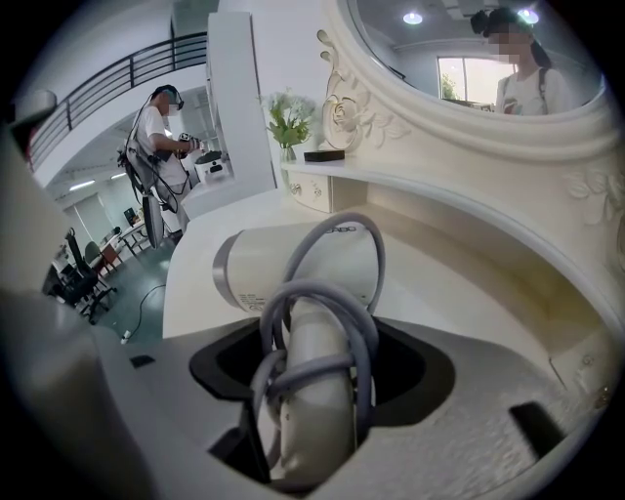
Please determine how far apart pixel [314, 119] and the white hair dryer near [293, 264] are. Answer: About 430mm apart.
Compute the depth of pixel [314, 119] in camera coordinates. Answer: Estimated at 330mm.
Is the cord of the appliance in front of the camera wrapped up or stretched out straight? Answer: The cord is wrapped up in loops around the appliance.
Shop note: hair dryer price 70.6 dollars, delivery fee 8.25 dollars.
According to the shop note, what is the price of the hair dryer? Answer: The hair dryer's price is 70.6 dollars.
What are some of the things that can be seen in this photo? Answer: In view are a hair dryer with a cord, a mirror, a vase of flowers, a small dark box, a railing, office chairs and people wearing headgear.
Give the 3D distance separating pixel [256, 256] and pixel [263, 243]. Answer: Somewhere around 10mm.
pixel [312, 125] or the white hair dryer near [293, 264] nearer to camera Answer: The closer one is the white hair dryer near [293, 264].
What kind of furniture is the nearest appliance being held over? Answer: It is being held over a cream-coloured dressing table with a carved mirror frame.
